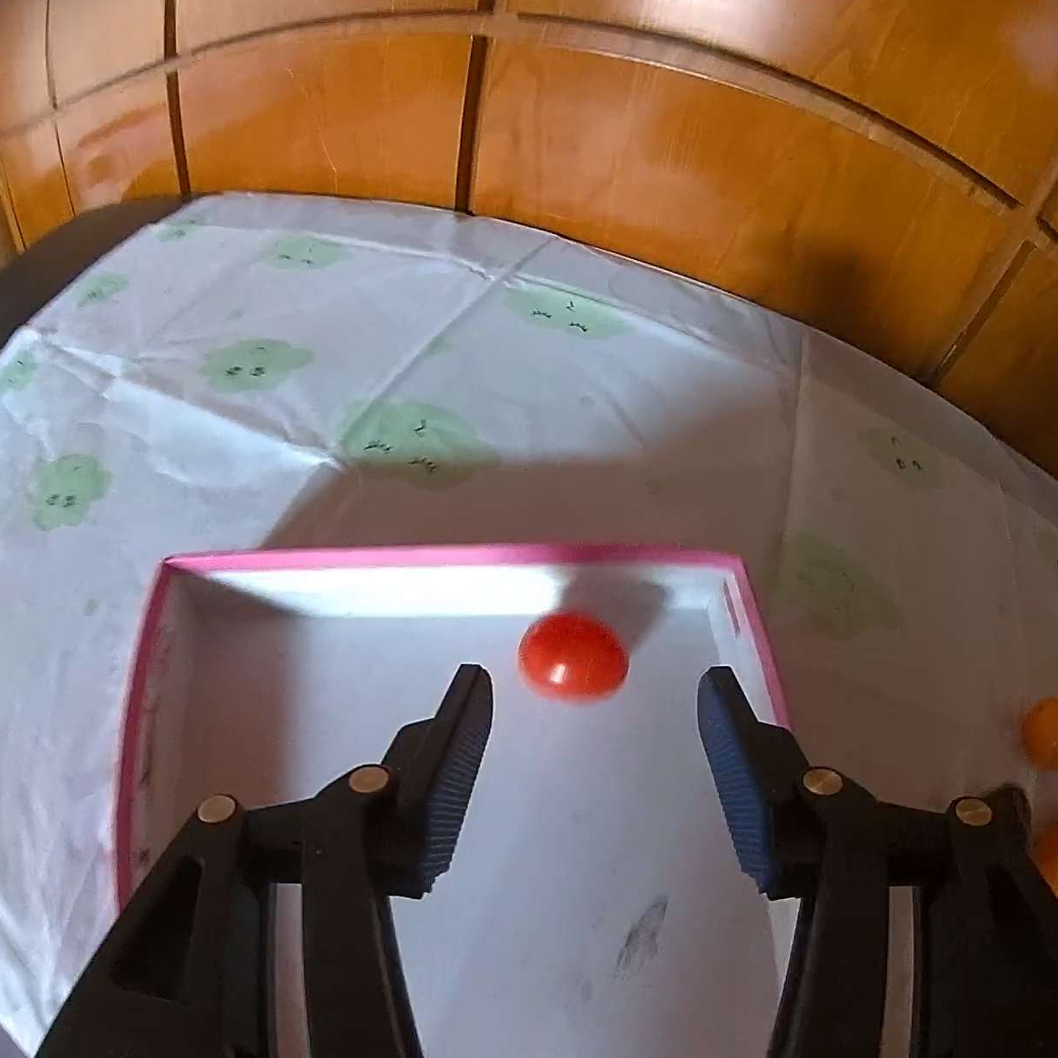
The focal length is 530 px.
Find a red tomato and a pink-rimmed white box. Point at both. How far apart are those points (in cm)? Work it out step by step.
Red tomato: at (570, 654), depth ≈ 14.0 cm
Pink-rimmed white box: at (594, 919), depth ≈ 11.9 cm
Difference across the image ≈ 7.5 cm
Depth difference = 14.0 - 11.9 = 2.1 cm
Total distance = √(difference across the image² + depth difference²) = √(7.5² + 2.1²) = 7.8 cm
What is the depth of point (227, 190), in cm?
34.4
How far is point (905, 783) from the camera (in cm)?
15.9
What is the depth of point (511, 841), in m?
0.13
